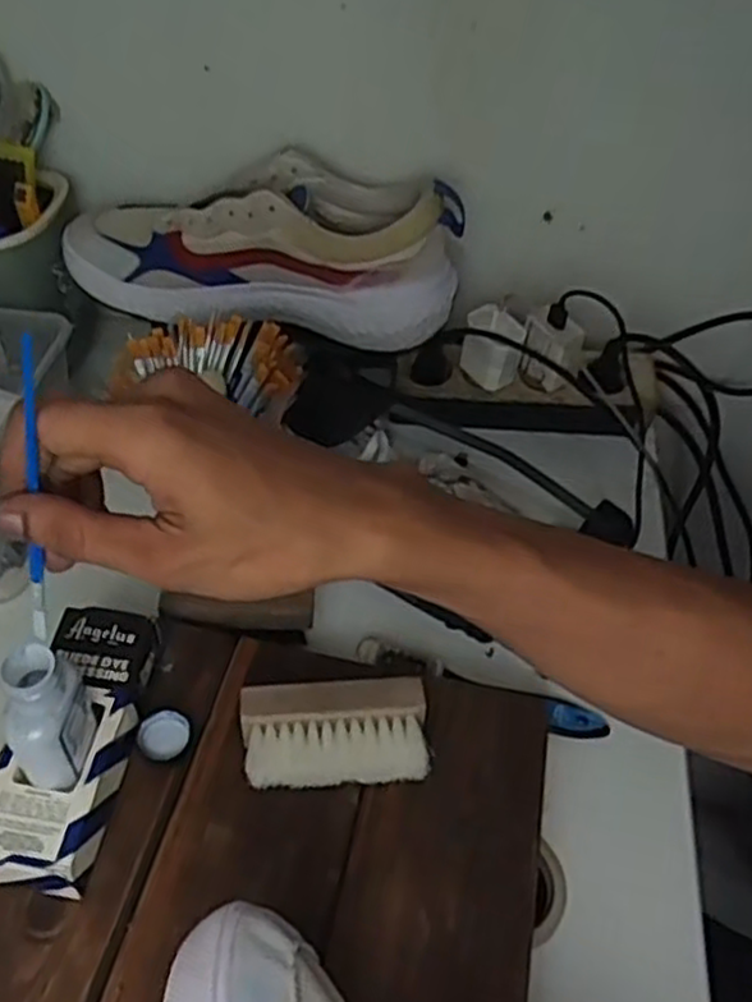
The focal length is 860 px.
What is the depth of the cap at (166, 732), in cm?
45.7
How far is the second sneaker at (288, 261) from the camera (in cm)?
63.0
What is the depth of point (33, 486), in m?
0.322
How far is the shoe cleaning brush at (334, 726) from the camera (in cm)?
44.2
